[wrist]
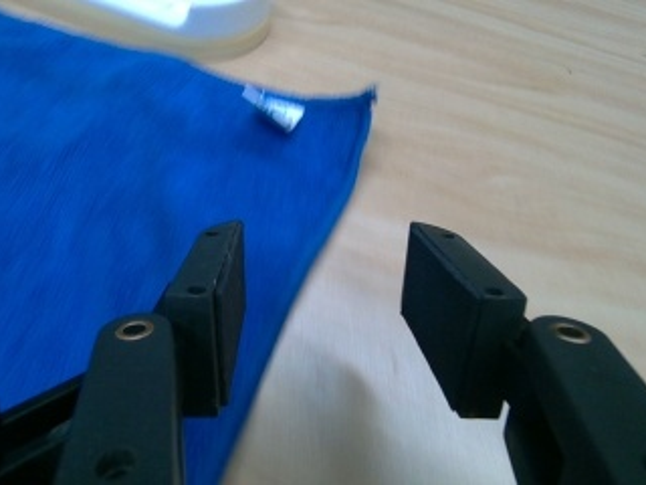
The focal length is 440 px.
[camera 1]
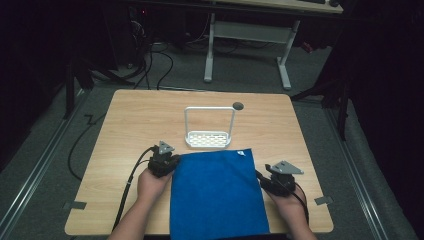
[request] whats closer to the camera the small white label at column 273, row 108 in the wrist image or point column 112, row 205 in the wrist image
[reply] point column 112, row 205 in the wrist image
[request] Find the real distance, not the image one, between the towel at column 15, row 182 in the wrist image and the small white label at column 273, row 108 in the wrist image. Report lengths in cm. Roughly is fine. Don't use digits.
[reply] ten centimetres
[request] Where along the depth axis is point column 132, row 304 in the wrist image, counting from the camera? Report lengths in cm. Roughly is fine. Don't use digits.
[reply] thirteen centimetres
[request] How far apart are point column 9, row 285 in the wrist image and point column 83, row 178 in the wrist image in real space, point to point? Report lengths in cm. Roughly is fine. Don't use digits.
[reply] five centimetres
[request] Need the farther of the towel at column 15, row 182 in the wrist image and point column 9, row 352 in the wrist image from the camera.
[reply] the towel at column 15, row 182 in the wrist image
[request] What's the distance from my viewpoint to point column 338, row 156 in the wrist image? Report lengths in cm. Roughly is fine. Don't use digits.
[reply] eighteen centimetres
